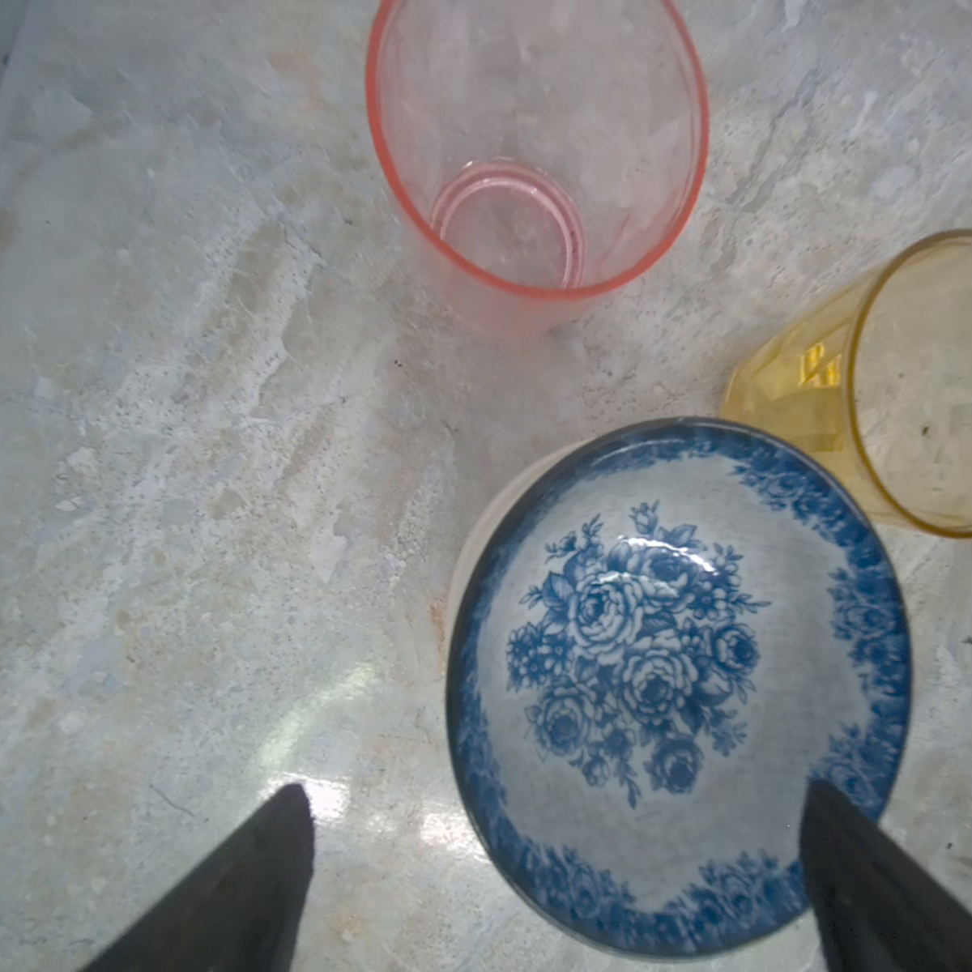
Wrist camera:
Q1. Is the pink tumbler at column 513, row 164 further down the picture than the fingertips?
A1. no

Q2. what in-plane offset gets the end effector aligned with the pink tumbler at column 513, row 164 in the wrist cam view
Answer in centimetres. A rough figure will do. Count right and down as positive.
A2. (-1, -10)

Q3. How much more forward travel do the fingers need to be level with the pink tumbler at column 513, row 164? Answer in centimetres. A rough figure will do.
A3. 19

